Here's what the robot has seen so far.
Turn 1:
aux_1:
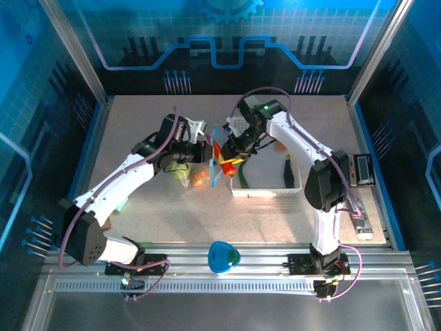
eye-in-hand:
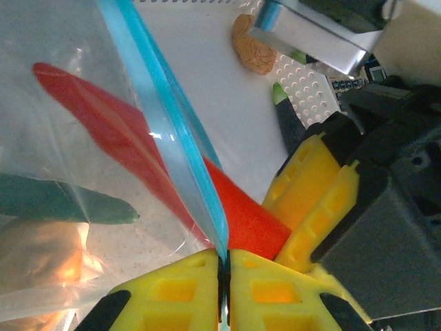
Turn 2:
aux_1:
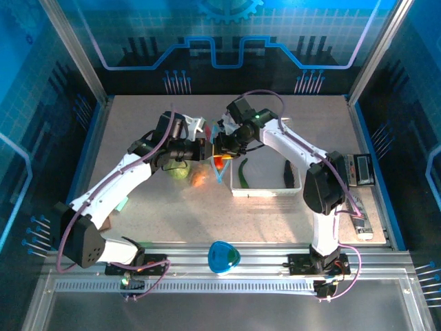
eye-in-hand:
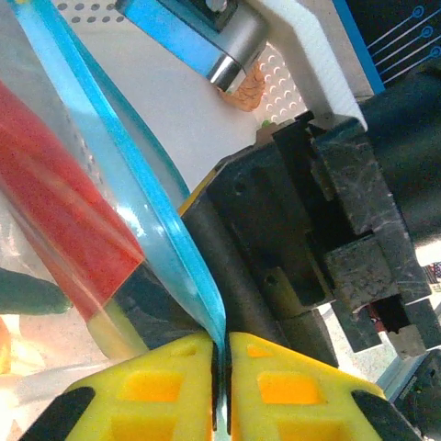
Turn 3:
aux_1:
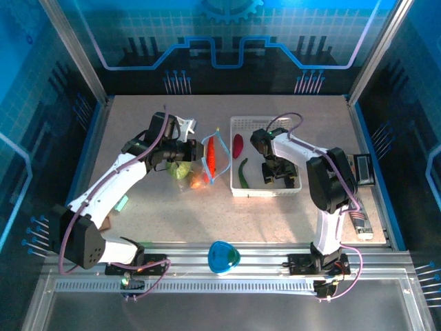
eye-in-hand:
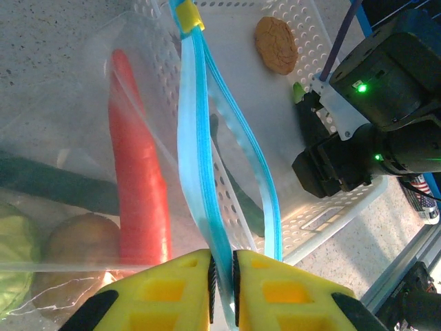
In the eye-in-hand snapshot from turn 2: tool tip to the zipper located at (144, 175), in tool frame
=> left 1.8 cm, up 4.5 cm, forward 0.9 cm
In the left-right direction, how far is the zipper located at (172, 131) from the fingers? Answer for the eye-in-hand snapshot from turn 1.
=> left 1.6 cm
